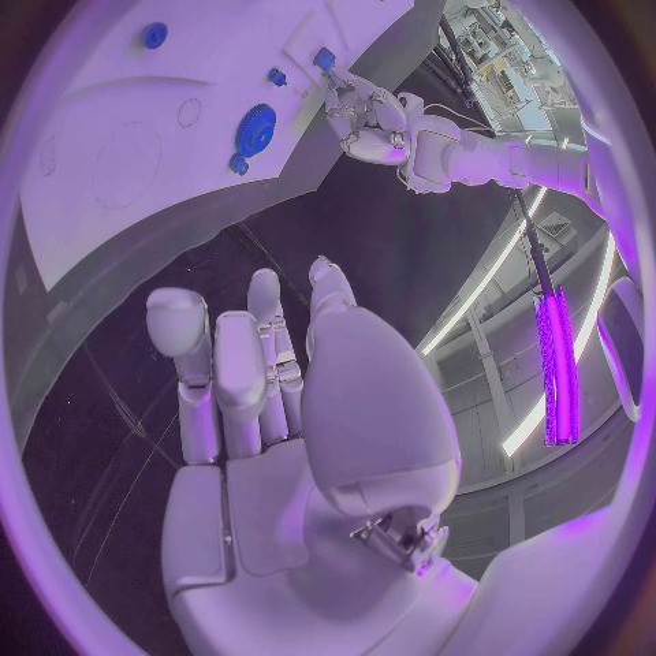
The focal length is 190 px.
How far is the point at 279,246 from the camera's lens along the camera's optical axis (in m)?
0.90

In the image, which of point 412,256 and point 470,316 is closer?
point 412,256

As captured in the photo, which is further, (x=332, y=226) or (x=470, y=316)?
(x=470, y=316)

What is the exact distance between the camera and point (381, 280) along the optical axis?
92.8 centimetres

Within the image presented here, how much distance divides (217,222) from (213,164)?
4.73 inches

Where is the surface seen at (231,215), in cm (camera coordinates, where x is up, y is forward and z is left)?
(17.1, 30.2, 17.2)

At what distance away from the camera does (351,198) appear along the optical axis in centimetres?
74.0

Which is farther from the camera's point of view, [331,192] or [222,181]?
[331,192]

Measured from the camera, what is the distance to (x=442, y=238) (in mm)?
760

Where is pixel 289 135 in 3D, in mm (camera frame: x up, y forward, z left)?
(268, 253, 58)

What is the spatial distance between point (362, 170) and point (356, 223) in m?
0.20

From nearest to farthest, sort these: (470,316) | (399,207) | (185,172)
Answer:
1. (185,172)
2. (399,207)
3. (470,316)

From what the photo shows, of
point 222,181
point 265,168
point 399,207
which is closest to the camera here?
point 222,181

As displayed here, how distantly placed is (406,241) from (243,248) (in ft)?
2.65

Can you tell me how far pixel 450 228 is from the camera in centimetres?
72.8

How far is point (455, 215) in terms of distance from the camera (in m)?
0.69

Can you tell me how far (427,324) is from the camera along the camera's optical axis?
40.58 inches

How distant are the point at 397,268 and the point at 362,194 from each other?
34.5cm

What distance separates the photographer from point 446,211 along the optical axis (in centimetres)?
69.1

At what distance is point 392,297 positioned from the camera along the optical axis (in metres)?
0.97

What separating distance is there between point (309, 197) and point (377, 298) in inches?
21.65

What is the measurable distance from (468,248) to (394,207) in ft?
1.46

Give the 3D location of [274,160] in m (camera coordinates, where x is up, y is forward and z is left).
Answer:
(0.246, 0.281, 0.089)
